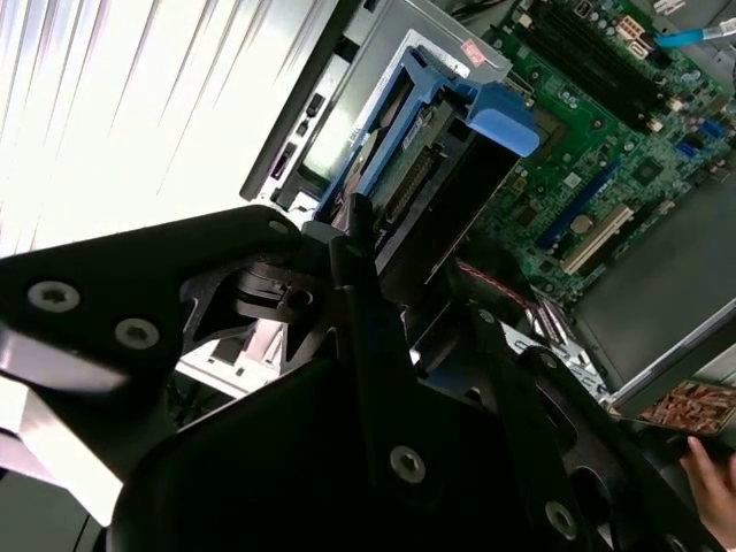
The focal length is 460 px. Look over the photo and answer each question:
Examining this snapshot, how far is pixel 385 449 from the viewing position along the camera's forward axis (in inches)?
2.65

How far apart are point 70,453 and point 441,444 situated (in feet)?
0.18

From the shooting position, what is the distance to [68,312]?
0.217 ft

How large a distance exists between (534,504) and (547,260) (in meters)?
0.44

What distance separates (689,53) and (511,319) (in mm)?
274

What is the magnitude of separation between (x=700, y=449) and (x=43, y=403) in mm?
721

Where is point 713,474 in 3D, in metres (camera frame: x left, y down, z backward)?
(-0.424, 0.245, -0.551)

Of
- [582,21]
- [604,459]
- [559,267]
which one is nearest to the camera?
[604,459]

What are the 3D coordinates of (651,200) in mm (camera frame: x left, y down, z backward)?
(-276, -71, -437)

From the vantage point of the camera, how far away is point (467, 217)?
13.1cm

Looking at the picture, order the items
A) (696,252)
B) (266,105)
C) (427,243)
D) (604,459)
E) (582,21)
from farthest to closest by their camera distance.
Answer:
(696,252)
(582,21)
(266,105)
(427,243)
(604,459)

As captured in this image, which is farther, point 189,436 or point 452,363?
point 452,363

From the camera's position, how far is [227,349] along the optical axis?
1.797ft

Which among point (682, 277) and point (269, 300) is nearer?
point (269, 300)

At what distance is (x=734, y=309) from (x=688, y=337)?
1.51 inches

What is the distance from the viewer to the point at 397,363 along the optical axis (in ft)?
0.28

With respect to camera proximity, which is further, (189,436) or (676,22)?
(676,22)

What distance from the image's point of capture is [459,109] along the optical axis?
12.7 cm

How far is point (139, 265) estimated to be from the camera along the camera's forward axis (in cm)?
8.0

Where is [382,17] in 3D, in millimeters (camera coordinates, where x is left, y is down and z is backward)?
(-9, -142, -250)

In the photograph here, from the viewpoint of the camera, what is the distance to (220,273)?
93 mm

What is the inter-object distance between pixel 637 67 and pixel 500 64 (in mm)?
202

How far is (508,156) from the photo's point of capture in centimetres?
12.3
